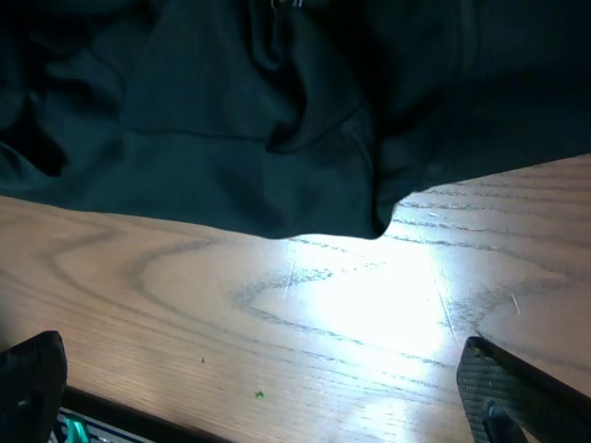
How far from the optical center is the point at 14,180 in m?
0.257

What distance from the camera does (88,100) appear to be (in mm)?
225

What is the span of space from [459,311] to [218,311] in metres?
0.158

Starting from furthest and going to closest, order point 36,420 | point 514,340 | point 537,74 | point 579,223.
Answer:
point 514,340, point 579,223, point 537,74, point 36,420

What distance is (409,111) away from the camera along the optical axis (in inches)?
7.04

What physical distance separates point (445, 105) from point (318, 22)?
2.50 inches

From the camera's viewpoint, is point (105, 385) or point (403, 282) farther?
point (105, 385)

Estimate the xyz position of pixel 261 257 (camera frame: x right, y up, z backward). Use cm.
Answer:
(-2.2, -2.3, -25.4)

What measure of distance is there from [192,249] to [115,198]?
0.061 metres

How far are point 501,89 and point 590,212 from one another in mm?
70

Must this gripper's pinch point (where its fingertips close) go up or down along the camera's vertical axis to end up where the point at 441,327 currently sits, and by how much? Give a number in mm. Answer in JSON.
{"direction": "down", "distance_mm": 25}

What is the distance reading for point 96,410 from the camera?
0.392 metres

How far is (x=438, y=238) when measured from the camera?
21.1cm

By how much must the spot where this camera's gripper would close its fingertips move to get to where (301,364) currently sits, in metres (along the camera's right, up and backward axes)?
(0.011, -0.065, -0.184)

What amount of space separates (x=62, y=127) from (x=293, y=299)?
0.181m

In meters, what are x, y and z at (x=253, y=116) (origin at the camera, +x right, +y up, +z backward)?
(-0.019, 0.046, -0.174)

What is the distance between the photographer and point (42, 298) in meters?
0.361

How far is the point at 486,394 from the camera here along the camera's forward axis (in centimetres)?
8.8

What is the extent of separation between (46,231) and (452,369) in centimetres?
32.1

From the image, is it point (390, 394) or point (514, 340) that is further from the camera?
point (390, 394)

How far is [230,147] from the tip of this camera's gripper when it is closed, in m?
0.127

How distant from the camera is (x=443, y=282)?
0.721 ft

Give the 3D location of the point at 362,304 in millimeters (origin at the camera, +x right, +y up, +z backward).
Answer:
(39, -49, -242)

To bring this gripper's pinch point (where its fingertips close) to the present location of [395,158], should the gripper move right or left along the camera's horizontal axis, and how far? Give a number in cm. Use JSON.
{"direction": "right", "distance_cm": 5.1}

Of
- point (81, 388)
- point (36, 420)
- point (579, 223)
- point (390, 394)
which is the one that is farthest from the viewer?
point (81, 388)

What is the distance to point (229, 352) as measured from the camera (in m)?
0.299
